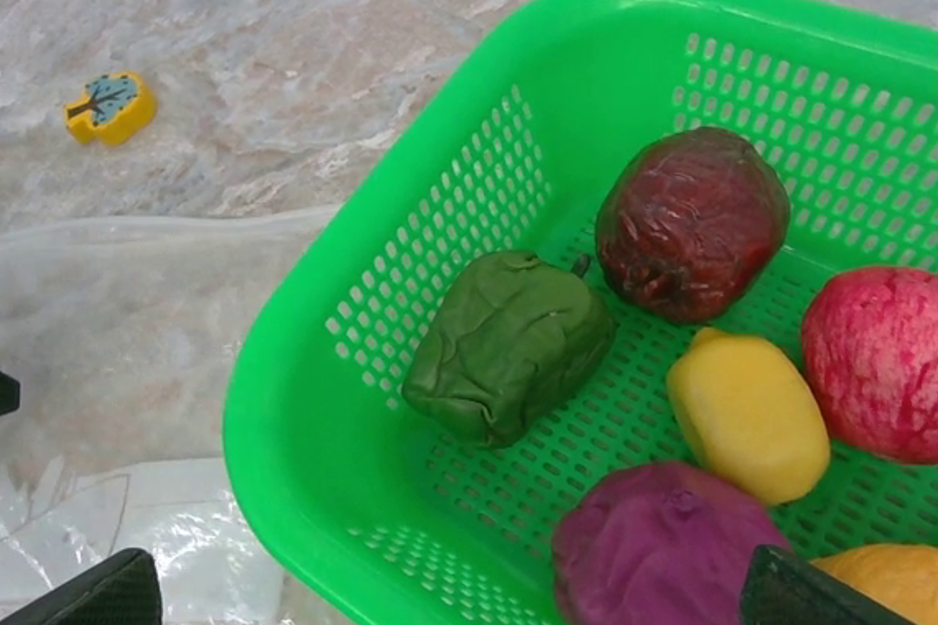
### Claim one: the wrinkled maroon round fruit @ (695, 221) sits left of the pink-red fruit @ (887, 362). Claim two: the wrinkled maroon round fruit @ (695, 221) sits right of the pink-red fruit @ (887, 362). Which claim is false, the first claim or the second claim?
The second claim.

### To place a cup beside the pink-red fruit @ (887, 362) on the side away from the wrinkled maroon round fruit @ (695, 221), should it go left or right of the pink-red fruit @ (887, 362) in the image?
Right.

